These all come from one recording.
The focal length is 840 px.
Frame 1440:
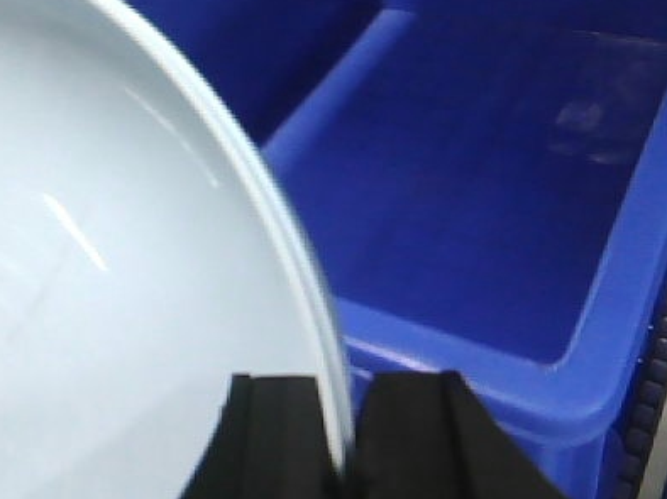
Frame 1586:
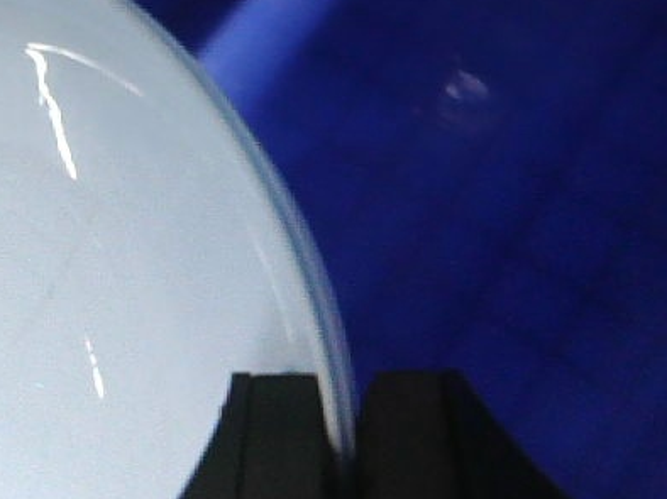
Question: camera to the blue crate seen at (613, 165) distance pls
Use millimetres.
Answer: 345

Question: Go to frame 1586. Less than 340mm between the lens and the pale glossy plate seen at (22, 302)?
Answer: yes

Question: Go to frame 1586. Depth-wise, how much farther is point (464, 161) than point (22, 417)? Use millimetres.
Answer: 194

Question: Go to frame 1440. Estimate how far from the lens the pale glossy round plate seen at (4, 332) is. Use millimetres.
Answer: 157

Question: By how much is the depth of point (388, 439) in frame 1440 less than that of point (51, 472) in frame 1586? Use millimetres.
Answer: 53

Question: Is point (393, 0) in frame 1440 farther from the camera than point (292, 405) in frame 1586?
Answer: yes

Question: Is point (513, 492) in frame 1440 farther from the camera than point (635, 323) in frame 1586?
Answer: no

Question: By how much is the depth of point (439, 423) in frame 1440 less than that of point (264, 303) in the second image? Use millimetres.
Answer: 27

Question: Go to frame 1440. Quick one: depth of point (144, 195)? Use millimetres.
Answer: 142

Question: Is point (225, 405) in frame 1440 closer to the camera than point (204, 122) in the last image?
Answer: yes

